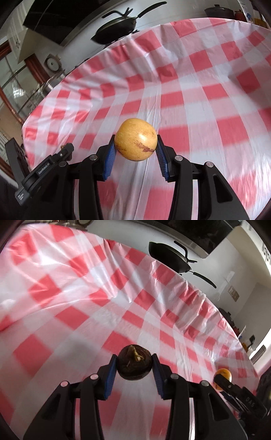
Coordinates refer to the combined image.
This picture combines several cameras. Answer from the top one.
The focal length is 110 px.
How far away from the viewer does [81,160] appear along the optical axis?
0.22 m

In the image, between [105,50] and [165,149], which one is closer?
[165,149]

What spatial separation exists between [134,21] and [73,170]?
640 millimetres

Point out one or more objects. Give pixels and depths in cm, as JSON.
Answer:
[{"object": "yellow apple", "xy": [135, 139], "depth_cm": 9.4}, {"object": "cloth", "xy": [187, 83], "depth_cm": 25.8}]

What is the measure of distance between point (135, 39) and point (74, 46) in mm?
980

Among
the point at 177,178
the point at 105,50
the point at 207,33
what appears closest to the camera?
the point at 177,178

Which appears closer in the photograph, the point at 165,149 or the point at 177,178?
the point at 177,178

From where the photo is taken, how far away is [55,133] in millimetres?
312

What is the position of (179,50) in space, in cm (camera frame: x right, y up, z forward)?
(11.8, 16.2, 23.7)

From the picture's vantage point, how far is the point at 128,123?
0.11 metres

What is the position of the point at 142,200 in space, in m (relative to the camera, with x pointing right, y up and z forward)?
(0.009, -0.130, 0.111)

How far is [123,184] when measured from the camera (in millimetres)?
142

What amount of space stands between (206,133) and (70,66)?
1.35 meters

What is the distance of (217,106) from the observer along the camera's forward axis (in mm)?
165

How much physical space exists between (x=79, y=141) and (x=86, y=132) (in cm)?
3.9

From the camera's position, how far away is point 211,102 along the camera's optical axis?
0.18 m

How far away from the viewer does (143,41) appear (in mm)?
243

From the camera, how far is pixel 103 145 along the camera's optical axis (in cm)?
23.0
